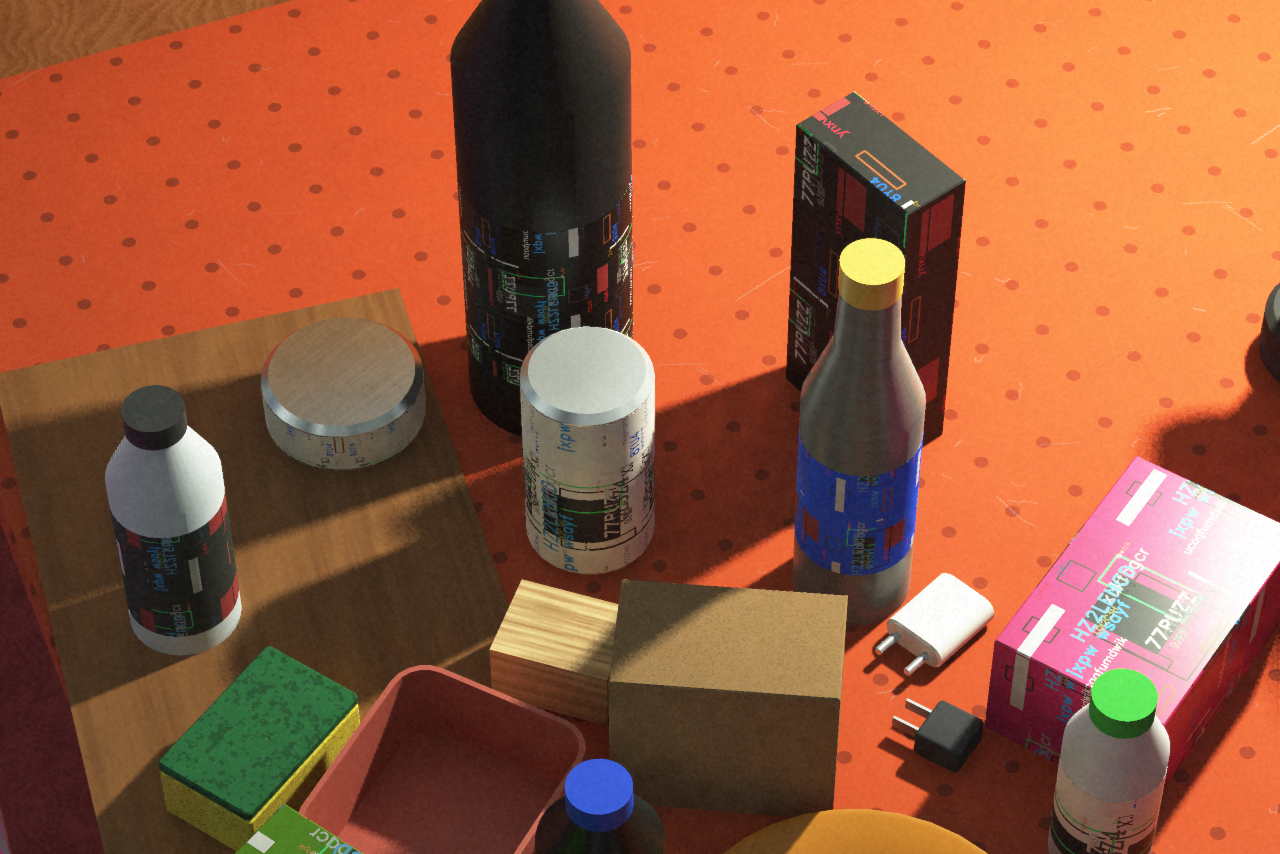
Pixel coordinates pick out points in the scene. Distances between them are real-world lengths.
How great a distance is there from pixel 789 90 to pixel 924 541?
0.346 metres

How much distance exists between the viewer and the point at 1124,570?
1.673m

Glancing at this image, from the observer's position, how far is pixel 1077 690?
163.3 cm

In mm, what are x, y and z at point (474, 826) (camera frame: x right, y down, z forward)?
(-79, 191, 1652)

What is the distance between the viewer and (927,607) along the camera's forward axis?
1.727 meters

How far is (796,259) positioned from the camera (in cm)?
177.8

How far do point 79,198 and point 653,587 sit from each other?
49.3 cm

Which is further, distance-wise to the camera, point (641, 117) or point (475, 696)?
point (641, 117)

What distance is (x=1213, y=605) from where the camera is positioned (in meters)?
1.659

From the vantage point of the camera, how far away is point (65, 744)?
97.18 inches

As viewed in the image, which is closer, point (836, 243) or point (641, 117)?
point (836, 243)

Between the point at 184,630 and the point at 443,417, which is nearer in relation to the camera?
the point at 184,630

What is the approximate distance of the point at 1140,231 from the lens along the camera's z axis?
1925 millimetres

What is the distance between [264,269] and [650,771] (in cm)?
42.2

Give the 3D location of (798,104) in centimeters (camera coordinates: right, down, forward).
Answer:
(9.2, -18.6, 199.5)

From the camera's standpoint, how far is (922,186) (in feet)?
5.516

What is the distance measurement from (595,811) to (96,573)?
377mm
